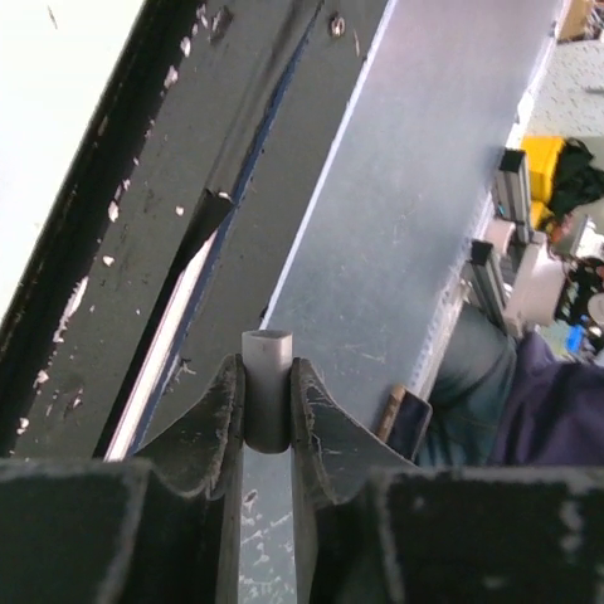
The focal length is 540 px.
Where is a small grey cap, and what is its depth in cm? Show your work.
Position in the image: (267, 378)
Endpoints: (266, 330), (266, 453)
Size in the image = 453 - 330 = 123 px
True size ~ 3.0 cm
Depth = focal length * true size / size in the image = 540 * 3.0 / 123 = 13.2 cm
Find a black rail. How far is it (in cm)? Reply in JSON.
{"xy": [118, 252], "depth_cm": 20.1}
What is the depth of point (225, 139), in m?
0.231
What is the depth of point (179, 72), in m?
0.200
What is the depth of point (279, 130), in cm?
25.9
